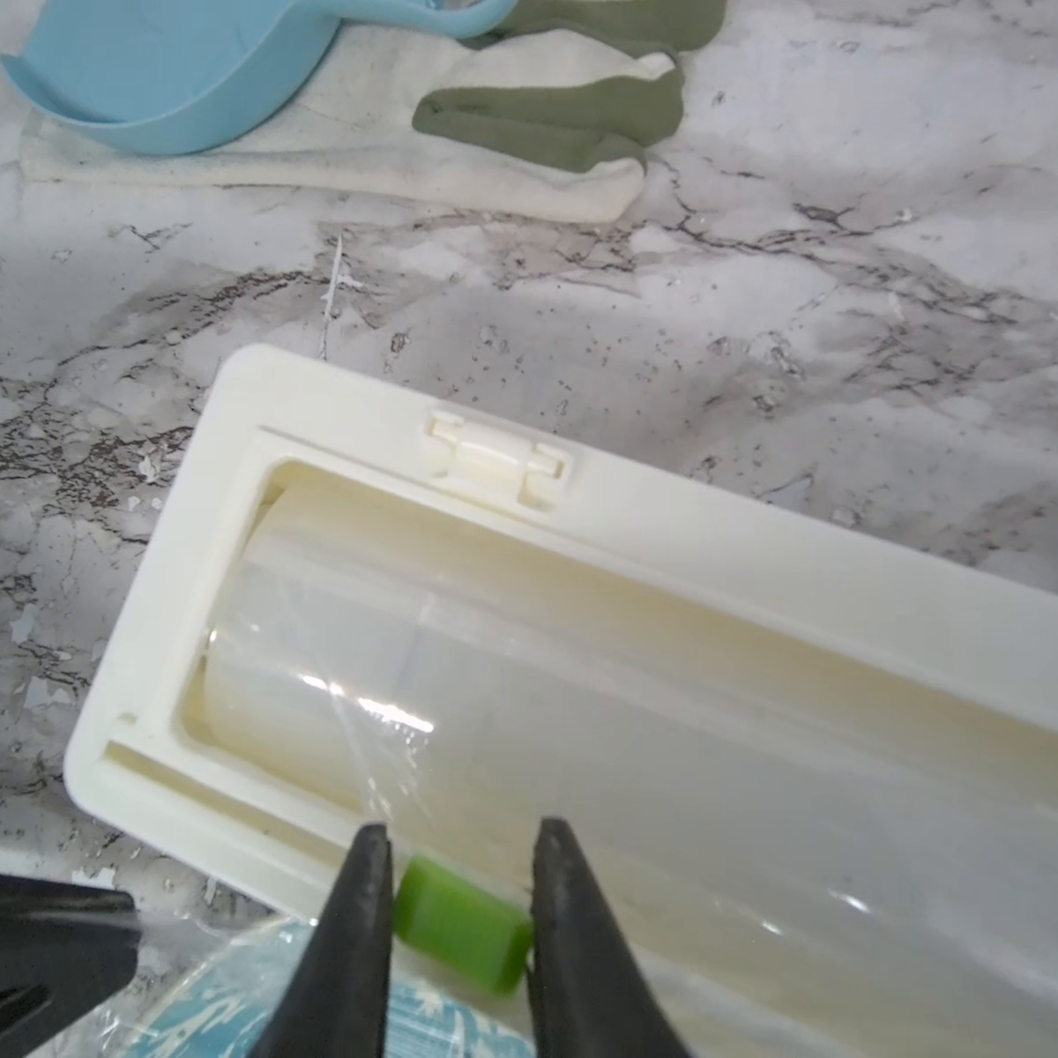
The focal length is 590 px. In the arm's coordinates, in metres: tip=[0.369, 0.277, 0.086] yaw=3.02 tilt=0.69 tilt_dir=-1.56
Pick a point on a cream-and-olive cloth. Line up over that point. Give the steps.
Cream-and-olive cloth: at (424, 156)
Where the gripper would land: (451, 863)
Offset right in the picture: about -0.017 m
Offset up in the picture: about 0.187 m
Picture right, in the arm's axes = (cos(yaw), sin(yaw)) = (cos(3.02), sin(3.02)) = (-0.993, 0.121)
Picture up, in the arm's axes = (-sin(yaw), cos(yaw)) = (-0.121, -0.993)
Move = offset right * picture right + offset up * picture up = -0.017 * (-0.993, 0.121) + 0.187 * (-0.121, -0.993) = (-0.006, -0.188) m
Goal = tip + move = (0.369, 0.277) + (-0.006, -0.188) = (0.363, 0.089) m
Distance to move = sqrt((-0.006)^2 + (-0.188)^2) = 0.188 m
Already lined up (within 0.02 m)? 0.188 >= 0.02, so no
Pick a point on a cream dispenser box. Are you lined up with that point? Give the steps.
Cream dispenser box: at (790, 588)
Where the gripper would land: (451, 863)
Offset right in the picture: about 0.058 m
Offset up in the picture: about 0.041 m
Picture right, in the arm's axes = (cos(yaw), sin(yaw)) = (cos(3.02), sin(3.02)) = (-0.993, 0.121)
Picture up, in the arm's axes = (-sin(yaw), cos(yaw)) = (-0.121, -0.993)
Move = offset right * picture right + offset up * picture up = 0.058 * (-0.993, 0.121) + 0.041 * (-0.121, -0.993) = (-0.063, -0.034) m
Goal = tip + move = (0.369, 0.277) + (-0.063, -0.034) = (0.306, 0.243) m
Distance to move = sqrt((-0.063)^2 + (-0.034)^2) = 0.072 m
Lined up (within 0.02 m)? 0.072 >= 0.02, so no
